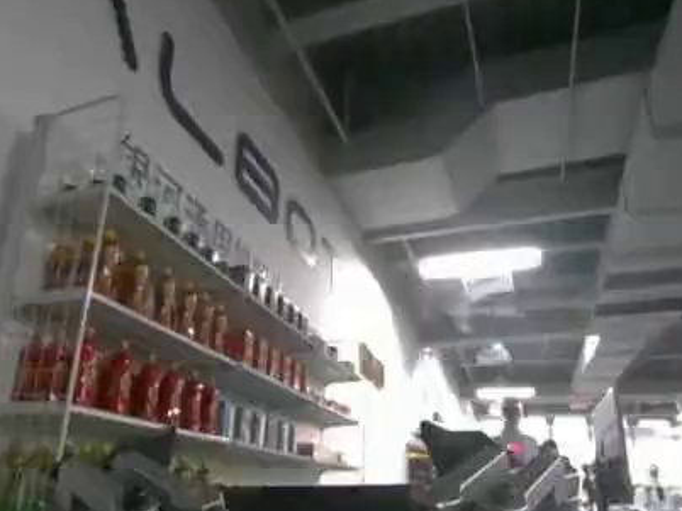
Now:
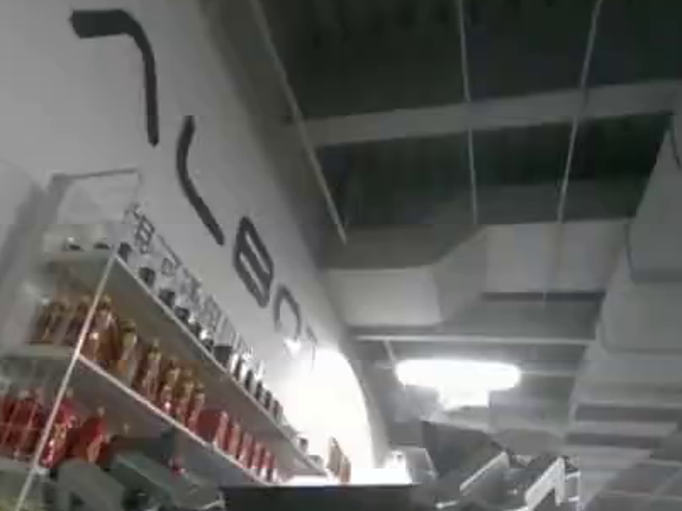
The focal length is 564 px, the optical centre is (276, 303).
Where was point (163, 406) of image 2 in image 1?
[187, 333]
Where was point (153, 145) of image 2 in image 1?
[133, 70]
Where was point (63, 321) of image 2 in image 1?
[72, 263]
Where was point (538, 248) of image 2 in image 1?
[551, 119]
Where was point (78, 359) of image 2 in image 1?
[93, 297]
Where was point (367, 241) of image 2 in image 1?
[371, 139]
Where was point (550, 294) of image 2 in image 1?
[568, 166]
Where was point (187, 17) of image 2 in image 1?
out of view
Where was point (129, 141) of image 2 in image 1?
[106, 68]
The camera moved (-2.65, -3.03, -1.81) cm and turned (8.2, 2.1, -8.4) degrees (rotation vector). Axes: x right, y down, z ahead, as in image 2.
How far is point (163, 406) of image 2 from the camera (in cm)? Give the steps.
Match in image 1: (187, 333)
Lens distortion: small
With the camera's turn undone = (187, 333) rotated by (-8.2, -2.1, 8.4) degrees = (155, 400)
Disparity in x = 155 - 163 = -8 px, too small to triangulate
Estimated depth ≈ 210.7 cm
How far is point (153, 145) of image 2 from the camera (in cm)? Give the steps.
Match in image 1: (133, 70)
Lens distortion: small
With the camera's turn undone = (133, 70) rotated by (-8.2, -2.1, 8.4) degrees = (147, 139)
Disparity in x = 147 - 153 = -6 px, too small to triangulate
Estimated depth ≈ 271.0 cm
